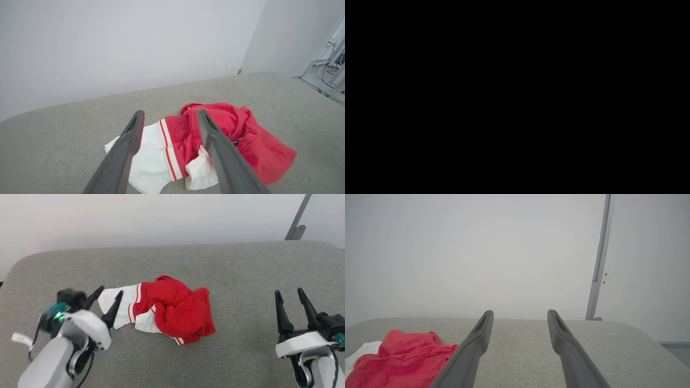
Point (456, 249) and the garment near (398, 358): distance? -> About 0.473 m
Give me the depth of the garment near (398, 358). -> About 0.207 m
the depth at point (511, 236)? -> About 0.524 m
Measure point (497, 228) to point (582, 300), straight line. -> About 0.472 m
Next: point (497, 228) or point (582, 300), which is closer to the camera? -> Point (497, 228)
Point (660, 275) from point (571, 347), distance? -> About 0.838 m
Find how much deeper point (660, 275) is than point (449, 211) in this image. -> About 0.090 m
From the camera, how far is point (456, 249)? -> About 0.557 m
